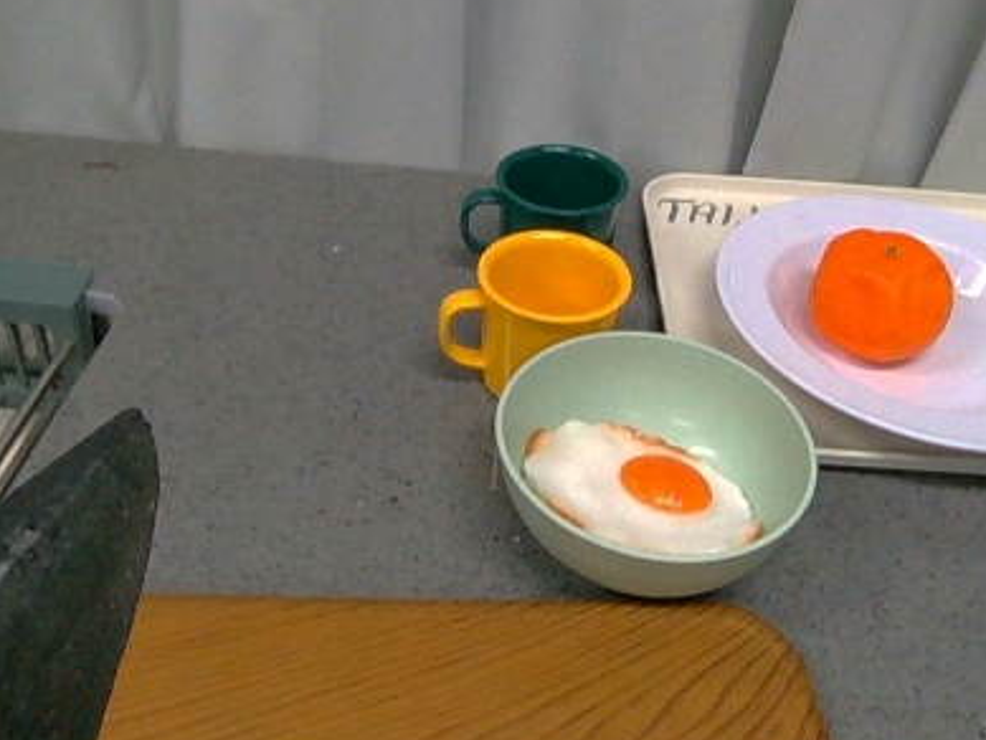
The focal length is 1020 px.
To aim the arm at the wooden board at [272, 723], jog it 81 millimetres left and 249 millimetres down.
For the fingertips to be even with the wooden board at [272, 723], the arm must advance 148 millimetres.
